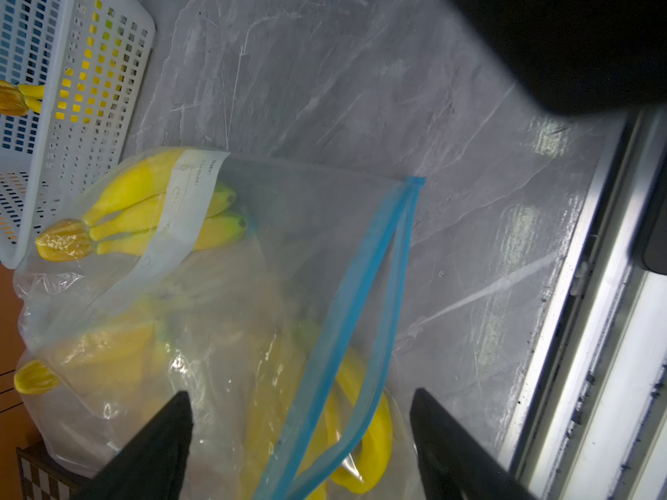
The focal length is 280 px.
the spot at pixel (4, 290) distance to camera: 43.9 cm
the banana at (377, 433) observed depth: 22.7 cm
the spot at pixel (285, 96) camera range: 26.2 cm
distance the banana at (377, 433) to the spot at pixel (399, 156): 20.6 cm
the spot at pixel (608, 282) camera distance: 20.0 cm
3D distance between the spot at pixel (612, 83) and the spot at pixel (598, 44): 2.4 cm
depth excess of the spot at pixel (555, 478) over the spot at pixel (612, 83): 3.3 cm
the spot at pixel (598, 44) camera distance: 18.8 cm
